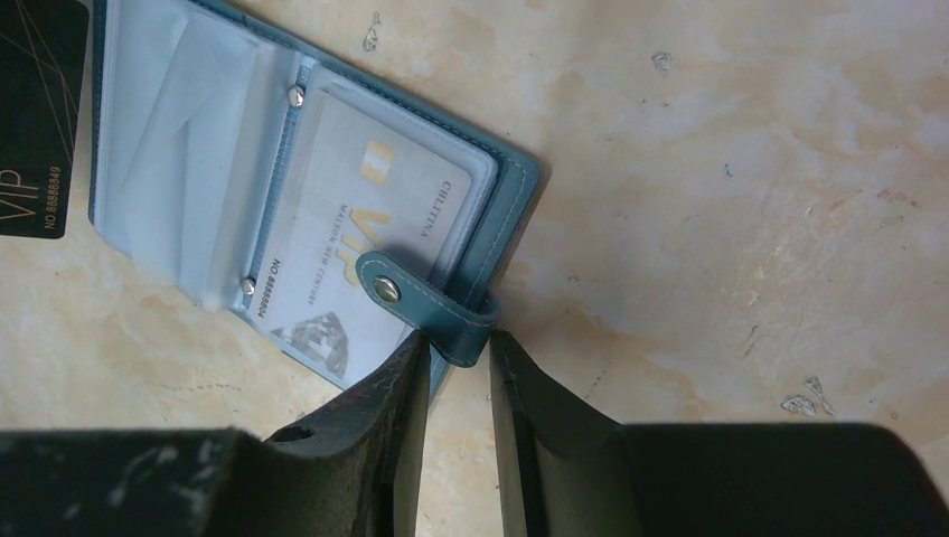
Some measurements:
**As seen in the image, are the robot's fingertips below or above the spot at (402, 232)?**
below

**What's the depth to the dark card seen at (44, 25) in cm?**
15.4 cm

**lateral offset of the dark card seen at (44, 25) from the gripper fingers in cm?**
13.4 cm to the left

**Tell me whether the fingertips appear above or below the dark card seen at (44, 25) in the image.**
below

